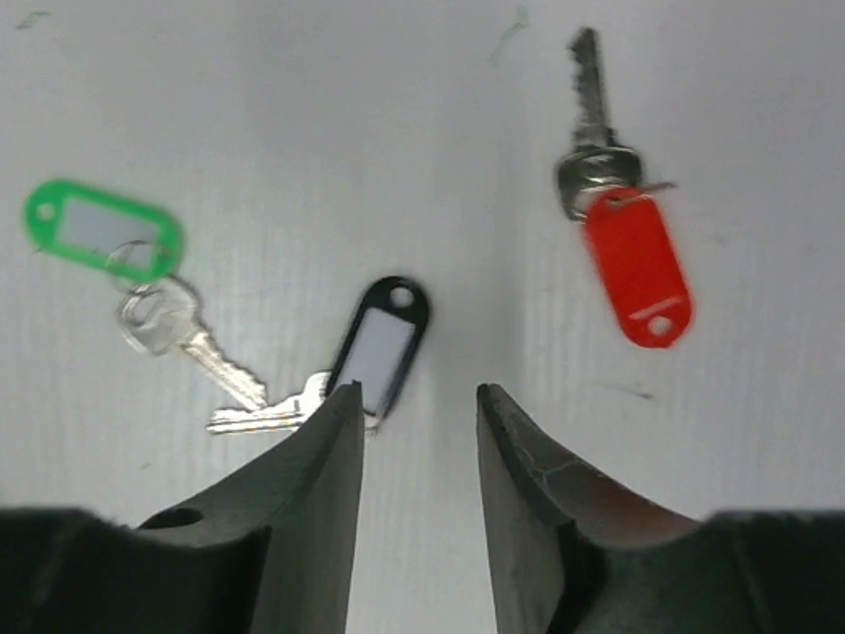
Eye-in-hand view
Should a gripper that must stay clear of the green-tagged key located at [77, 223] avoid moving right from the red oblong plastic tag located at [626, 232], as seen by the camera?
No.
If I pad the canvas so the green-tagged key located at [77, 223] ends up centred, which side needs no padding, left or right?
Right.
Should a stitched panorama frame go on the right or left edge to reveal more space on the red oblong plastic tag located at [626, 232]'s side of the gripper?
Right.
